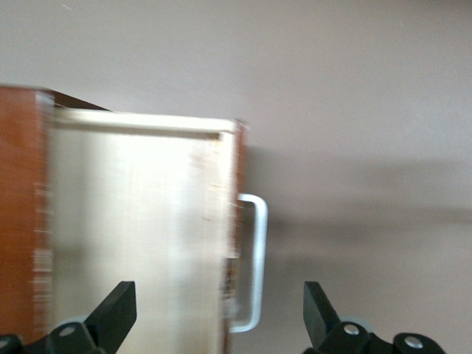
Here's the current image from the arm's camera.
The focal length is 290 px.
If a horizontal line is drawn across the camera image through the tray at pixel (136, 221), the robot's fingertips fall below it.
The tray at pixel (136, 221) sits 20.8 cm from the gripper's fingertips.
